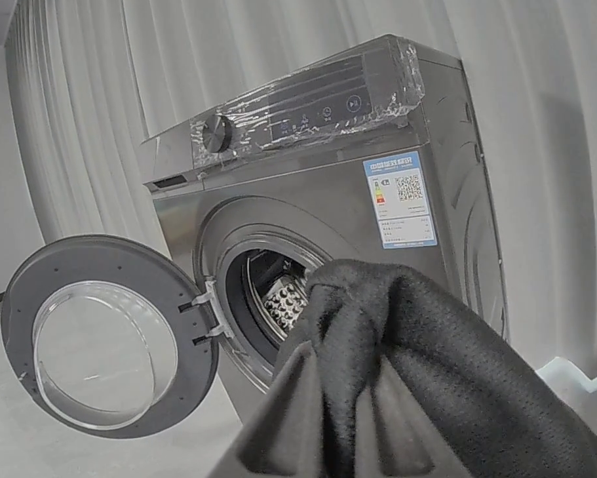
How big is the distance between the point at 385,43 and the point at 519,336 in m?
0.808

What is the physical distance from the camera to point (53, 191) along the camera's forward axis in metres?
2.674

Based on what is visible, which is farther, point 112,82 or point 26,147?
point 26,147

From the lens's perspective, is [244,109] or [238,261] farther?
[238,261]

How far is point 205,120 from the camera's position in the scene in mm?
535

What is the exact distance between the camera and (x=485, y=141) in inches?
25.07

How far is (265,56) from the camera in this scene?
947 mm

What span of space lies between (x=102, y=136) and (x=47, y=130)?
1.228 meters

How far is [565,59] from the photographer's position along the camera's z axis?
0.476 m

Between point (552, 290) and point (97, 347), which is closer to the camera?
point (97, 347)

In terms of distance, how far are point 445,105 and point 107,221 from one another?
2096mm

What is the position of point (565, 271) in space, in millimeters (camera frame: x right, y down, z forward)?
(633, 108, 684)

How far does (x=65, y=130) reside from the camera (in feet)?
6.736

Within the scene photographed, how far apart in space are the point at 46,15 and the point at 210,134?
2.650 meters

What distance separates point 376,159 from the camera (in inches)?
14.76

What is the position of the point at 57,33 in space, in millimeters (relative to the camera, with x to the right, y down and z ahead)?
(-1707, -1301, 1777)

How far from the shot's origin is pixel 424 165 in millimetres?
348

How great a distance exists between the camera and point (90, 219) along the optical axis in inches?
85.36

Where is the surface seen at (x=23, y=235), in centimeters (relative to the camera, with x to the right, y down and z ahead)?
(-323.5, 11.2, 345.0)

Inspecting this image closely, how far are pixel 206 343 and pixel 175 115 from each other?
893mm

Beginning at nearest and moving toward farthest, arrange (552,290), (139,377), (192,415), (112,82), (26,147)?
(139,377) < (552,290) < (192,415) < (112,82) < (26,147)

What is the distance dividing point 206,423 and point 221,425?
0.064m

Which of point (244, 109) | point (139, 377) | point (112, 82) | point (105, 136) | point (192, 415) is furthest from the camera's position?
point (105, 136)
